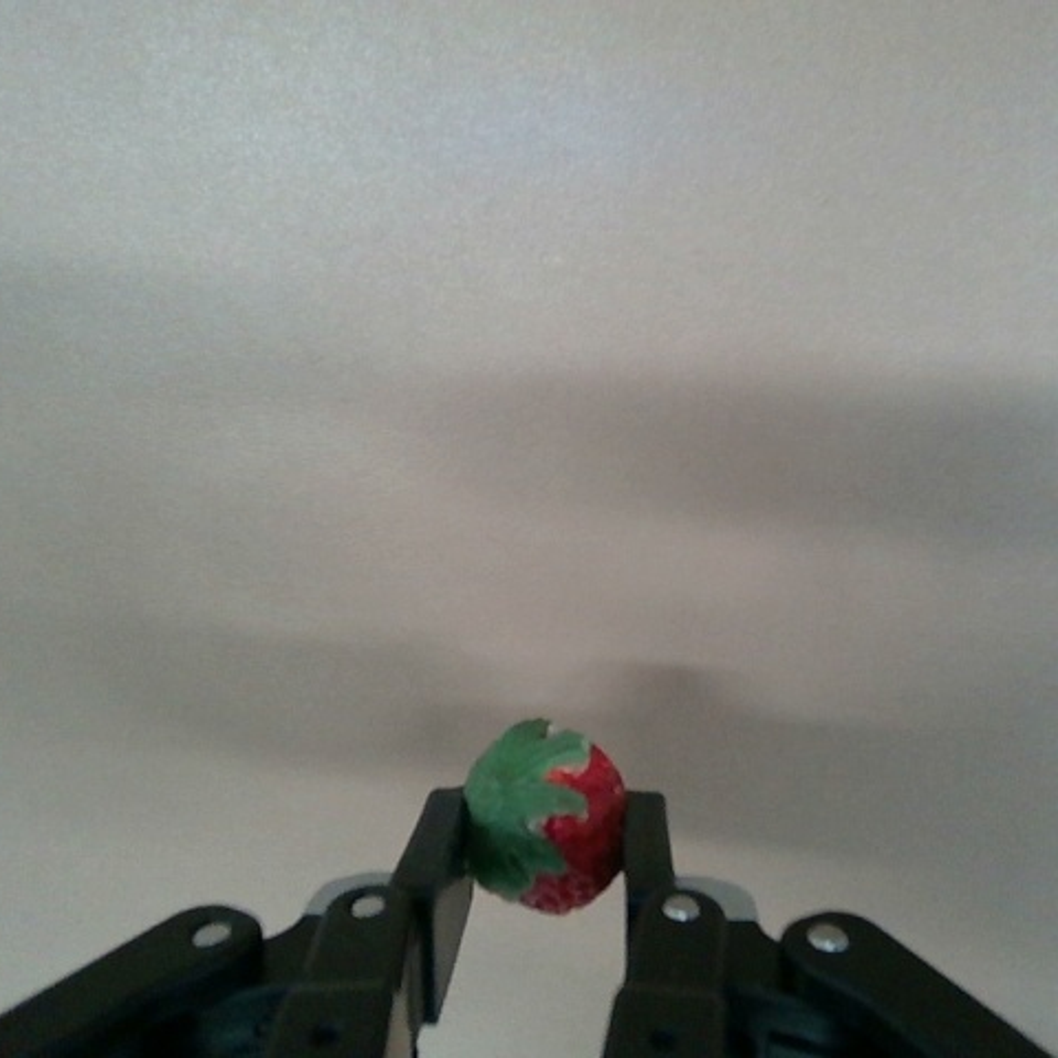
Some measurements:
the strawberry grasp width: 3 cm
